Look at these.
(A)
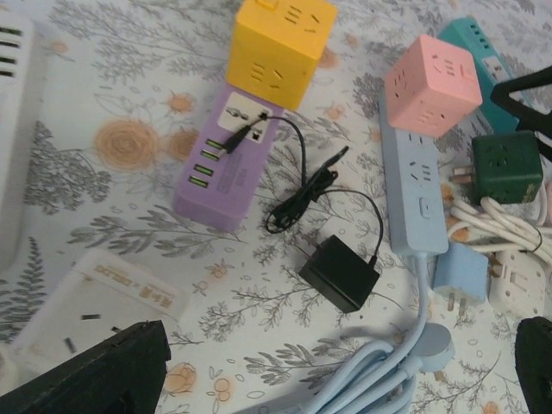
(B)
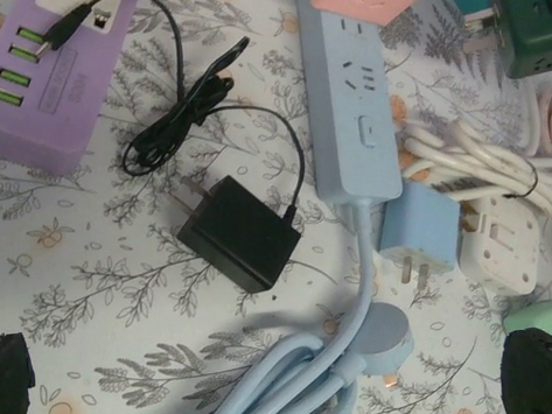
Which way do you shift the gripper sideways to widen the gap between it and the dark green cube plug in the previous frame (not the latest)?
left

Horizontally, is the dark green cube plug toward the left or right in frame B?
right

